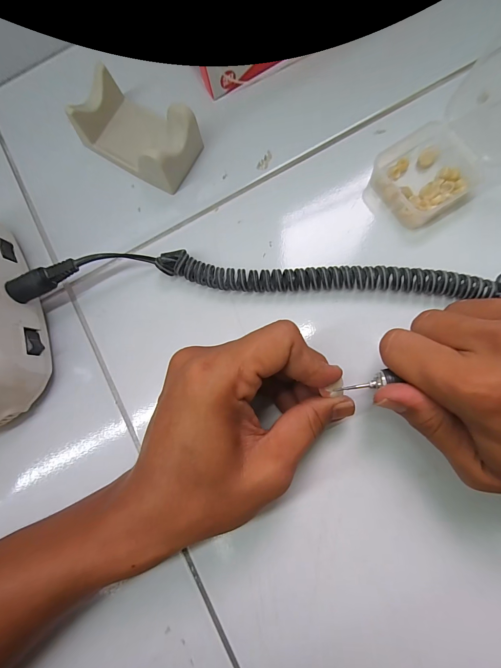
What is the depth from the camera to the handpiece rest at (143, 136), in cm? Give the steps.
Edges: (69, 105), (187, 174)
Physical span across the line of sight ≈ 10.1 cm
Apparent span = sqrt((187 - 69)^2 + (174 - 105)^2) = 137 px
Focal length ≈ 300 px
Distance from the camera = focal length * physical span / apparent span = 300 * 10.1 / 137 = 22.1 cm
